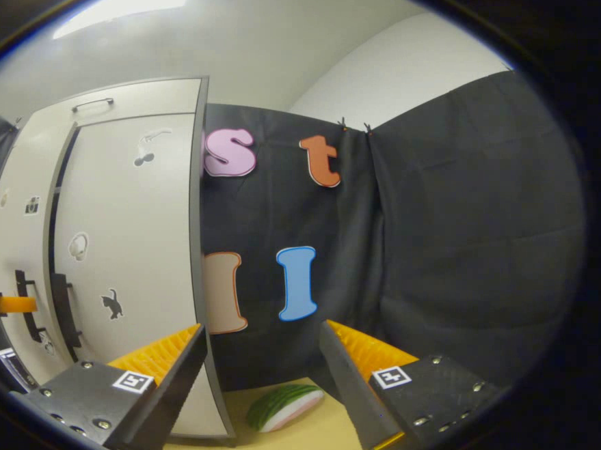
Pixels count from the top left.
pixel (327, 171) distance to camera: 91 cm.
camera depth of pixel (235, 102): 192 cm.
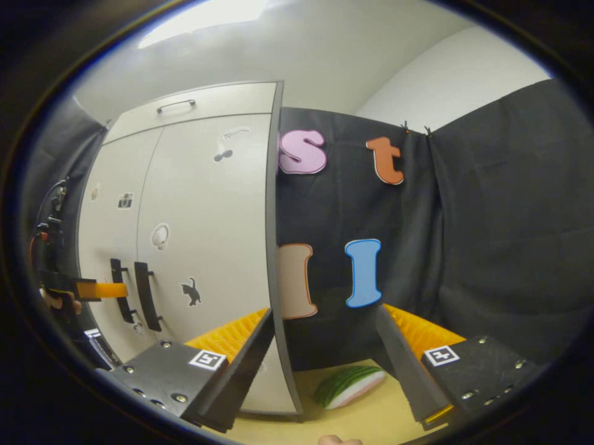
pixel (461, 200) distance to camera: 66 cm.
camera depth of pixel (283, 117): 79 cm.
